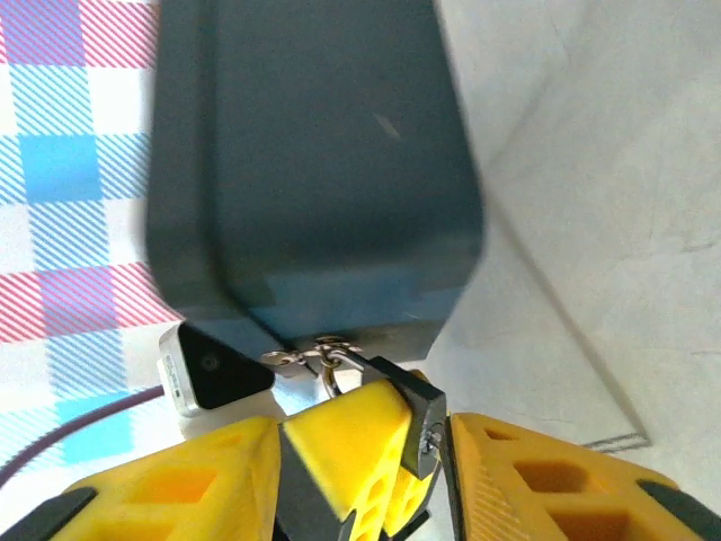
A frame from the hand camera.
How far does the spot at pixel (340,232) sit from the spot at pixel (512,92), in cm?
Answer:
12.1
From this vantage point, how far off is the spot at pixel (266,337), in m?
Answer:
0.138
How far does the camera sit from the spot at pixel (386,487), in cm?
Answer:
14.1
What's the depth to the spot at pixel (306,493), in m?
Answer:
0.136
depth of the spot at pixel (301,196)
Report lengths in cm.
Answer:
9.4
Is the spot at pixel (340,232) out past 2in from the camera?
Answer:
yep
